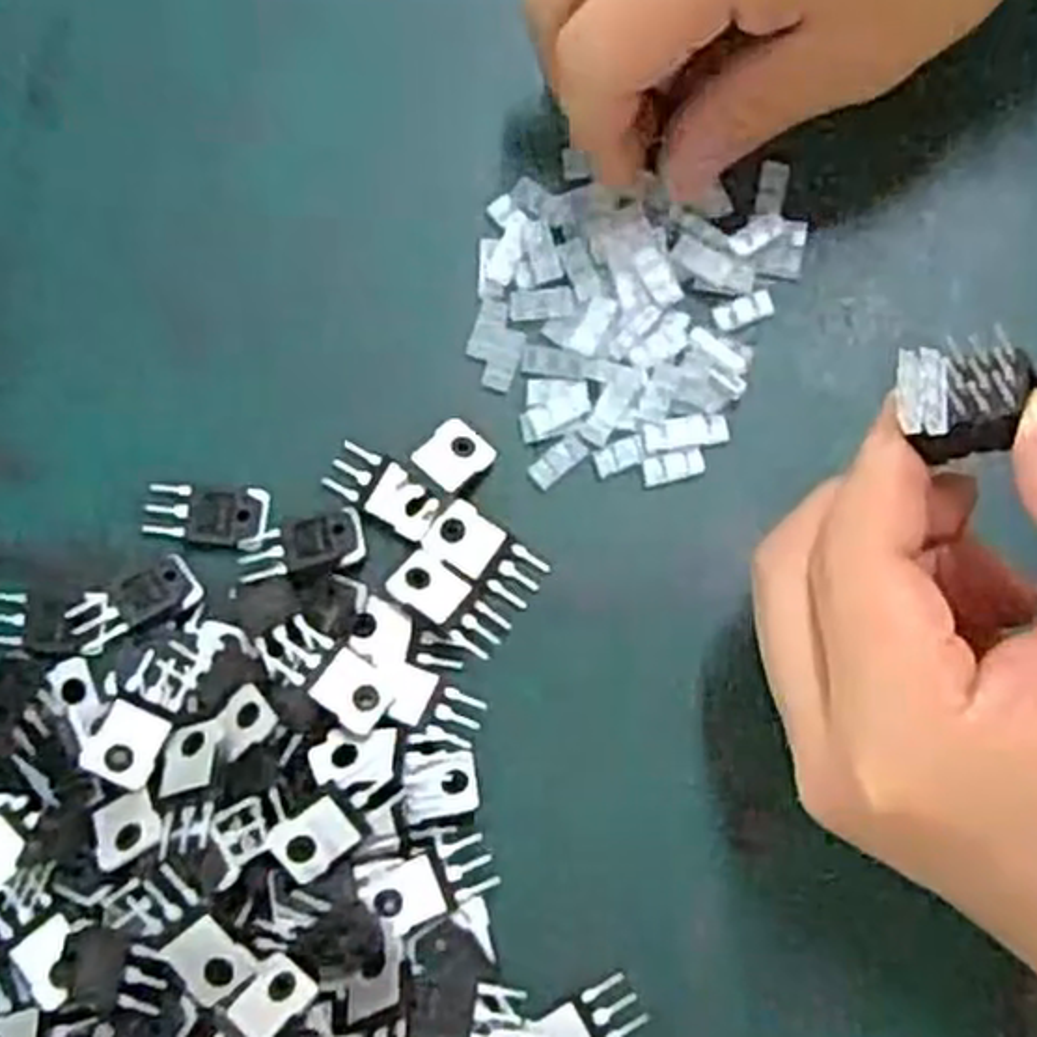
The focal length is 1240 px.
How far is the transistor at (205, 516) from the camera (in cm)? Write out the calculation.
Edges: (141, 512), (268, 521)
True size ≈ 3.2 cm
Apparent size = √((268 - 141)² + (521 - 512)²) = 127 px
Depth = focal length · true size / apparent size = 1240 · 3.2 / 127 = 31.2 cm
